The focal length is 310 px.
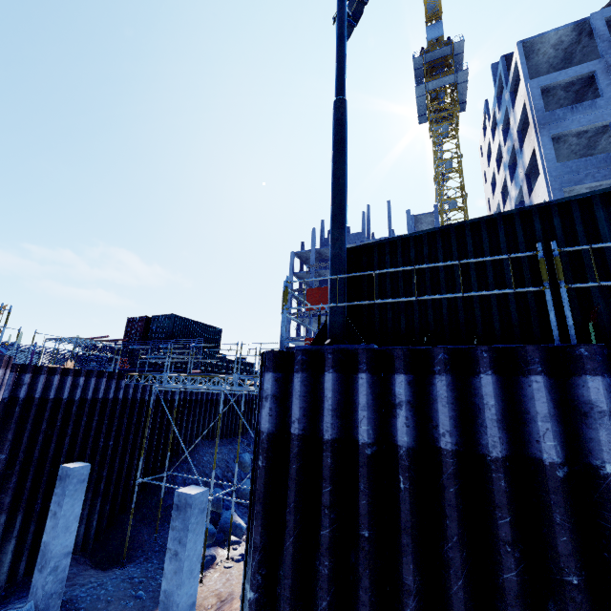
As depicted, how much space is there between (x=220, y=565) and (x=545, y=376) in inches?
550

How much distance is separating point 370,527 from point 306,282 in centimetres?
5379

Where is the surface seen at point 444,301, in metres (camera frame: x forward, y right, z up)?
(5.57, 2.53, 0.08)

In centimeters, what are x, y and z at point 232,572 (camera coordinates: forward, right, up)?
(1119, -267, -977)

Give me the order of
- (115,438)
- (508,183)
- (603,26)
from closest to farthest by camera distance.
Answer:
(115,438) < (603,26) < (508,183)

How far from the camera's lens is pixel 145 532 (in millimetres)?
14234

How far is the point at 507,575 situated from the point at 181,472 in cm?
1811

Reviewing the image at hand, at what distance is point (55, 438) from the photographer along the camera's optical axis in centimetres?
1246

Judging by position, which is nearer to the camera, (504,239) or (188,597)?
(504,239)

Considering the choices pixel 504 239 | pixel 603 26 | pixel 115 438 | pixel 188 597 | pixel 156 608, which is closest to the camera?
pixel 504 239

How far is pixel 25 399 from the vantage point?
1175cm

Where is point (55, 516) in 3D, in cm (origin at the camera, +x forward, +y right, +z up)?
(938, -766, -646)

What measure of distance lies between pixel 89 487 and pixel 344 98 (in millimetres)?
17676

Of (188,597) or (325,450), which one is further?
(188,597)

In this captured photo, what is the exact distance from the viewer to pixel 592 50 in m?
22.2

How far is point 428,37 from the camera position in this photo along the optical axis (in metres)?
39.5

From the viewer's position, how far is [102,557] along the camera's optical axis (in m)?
13.2

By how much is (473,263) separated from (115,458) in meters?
17.2

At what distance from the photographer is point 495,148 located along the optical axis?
31750 millimetres

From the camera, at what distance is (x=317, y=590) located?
12.5 ft

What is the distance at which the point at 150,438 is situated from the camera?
54.2ft

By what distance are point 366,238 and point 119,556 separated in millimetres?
52657

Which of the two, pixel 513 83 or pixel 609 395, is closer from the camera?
pixel 609 395
